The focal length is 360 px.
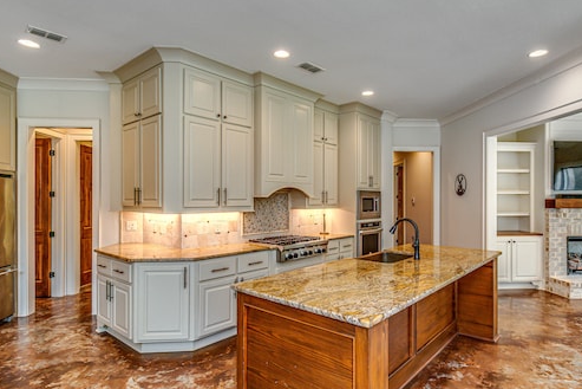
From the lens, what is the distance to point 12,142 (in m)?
4.07

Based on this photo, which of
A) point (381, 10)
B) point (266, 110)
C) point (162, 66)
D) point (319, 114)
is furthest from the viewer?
point (319, 114)

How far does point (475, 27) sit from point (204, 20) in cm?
204

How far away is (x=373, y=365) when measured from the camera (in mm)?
1504

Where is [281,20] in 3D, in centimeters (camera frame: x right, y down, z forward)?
(-6, -127, 271)

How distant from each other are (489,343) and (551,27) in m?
2.68

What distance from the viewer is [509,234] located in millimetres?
4974

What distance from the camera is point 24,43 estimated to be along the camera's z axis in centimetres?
318

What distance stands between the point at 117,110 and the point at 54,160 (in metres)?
1.83

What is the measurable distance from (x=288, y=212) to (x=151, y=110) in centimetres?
201

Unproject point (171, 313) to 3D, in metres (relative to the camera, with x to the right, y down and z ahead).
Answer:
(-1.00, 1.01, 3.07)

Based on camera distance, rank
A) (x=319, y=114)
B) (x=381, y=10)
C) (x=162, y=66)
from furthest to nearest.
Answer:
(x=319, y=114) → (x=162, y=66) → (x=381, y=10)

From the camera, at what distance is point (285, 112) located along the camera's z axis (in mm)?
4130

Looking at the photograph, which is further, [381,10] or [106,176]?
[106,176]

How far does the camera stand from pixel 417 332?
2597mm

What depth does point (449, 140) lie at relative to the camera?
552cm

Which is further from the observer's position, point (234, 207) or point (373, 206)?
point (373, 206)

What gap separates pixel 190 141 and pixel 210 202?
23.6 inches

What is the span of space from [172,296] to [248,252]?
30.1 inches

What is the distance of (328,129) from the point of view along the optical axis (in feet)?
16.0

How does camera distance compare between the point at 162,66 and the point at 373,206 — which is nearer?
the point at 162,66

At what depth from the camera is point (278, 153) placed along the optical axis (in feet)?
13.3

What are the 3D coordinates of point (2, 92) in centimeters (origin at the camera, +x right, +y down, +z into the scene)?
(-294, -103, 394)
